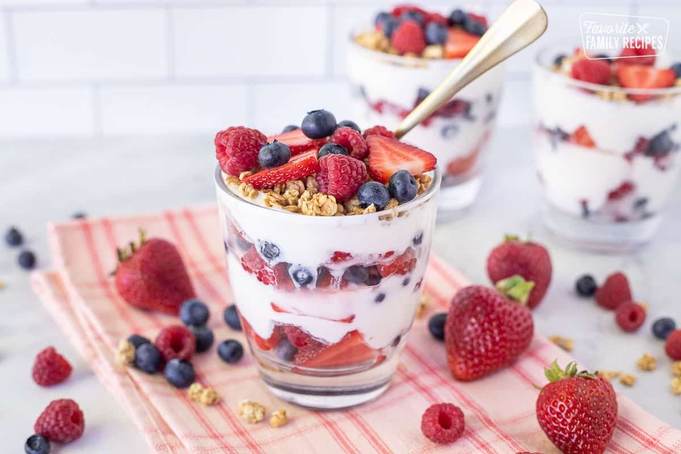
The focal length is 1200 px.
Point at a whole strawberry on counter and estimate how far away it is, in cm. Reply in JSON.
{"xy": [488, 327], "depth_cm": 50.4}
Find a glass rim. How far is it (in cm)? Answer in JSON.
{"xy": [356, 217], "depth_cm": 43.7}
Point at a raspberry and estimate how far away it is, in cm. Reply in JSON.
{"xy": [238, 149], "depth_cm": 45.7}
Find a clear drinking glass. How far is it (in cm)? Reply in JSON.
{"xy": [326, 293], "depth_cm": 44.9}
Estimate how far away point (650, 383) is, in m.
0.52
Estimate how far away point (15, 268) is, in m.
0.60
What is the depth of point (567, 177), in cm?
62.4
